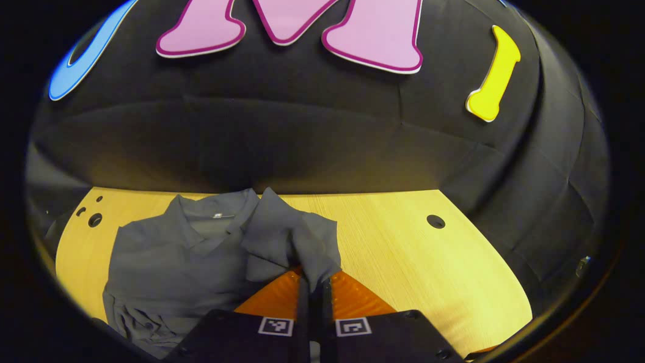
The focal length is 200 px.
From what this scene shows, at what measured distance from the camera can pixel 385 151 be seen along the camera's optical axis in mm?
339

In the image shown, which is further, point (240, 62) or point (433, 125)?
point (433, 125)

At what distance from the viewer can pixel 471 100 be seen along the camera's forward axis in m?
0.26

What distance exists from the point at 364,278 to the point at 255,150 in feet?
0.95

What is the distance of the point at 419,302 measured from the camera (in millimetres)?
228

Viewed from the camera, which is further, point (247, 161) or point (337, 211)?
point (337, 211)

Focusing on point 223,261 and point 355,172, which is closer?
point 223,261

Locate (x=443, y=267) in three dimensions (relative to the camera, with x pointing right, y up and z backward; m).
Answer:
(0.237, -0.190, -0.291)

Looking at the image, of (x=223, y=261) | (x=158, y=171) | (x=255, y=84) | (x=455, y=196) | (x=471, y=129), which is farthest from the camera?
(x=455, y=196)

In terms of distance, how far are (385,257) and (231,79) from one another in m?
0.39

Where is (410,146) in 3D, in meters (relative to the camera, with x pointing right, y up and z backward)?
(0.169, 0.074, -0.343)

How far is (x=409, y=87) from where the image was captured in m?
0.24

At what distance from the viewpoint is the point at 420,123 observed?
0.30m

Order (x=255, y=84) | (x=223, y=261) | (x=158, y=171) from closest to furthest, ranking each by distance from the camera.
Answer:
(x=255, y=84)
(x=223, y=261)
(x=158, y=171)

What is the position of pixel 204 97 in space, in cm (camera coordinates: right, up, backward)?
(-15.2, 12.4, -19.9)

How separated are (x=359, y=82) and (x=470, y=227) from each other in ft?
1.59

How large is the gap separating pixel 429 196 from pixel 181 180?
2.013 ft

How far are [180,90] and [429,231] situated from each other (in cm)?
53.6

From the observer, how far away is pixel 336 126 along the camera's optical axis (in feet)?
0.91

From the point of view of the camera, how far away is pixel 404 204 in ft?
1.49

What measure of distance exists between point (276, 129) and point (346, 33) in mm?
178

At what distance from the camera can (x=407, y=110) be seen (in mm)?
273

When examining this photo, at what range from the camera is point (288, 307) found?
80 millimetres
